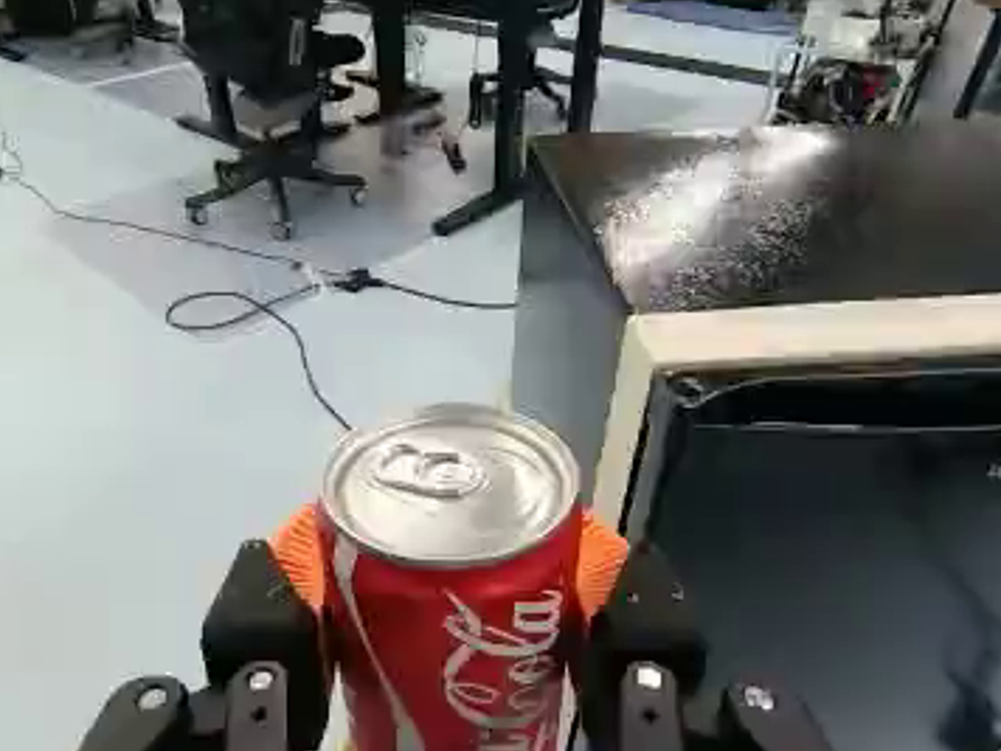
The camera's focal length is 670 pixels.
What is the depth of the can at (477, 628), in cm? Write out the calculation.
Real span ≈ 4.9 cm
Opposite edges: (330, 628), (566, 628)
Span in pixels = 566 − 330 = 236 px
Depth = focal length × real span ÷ span in pixels = 670 × 4.9 ÷ 236 = 13.9 cm
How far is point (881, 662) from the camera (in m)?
0.535
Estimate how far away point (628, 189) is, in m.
0.578
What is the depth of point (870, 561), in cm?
44.2
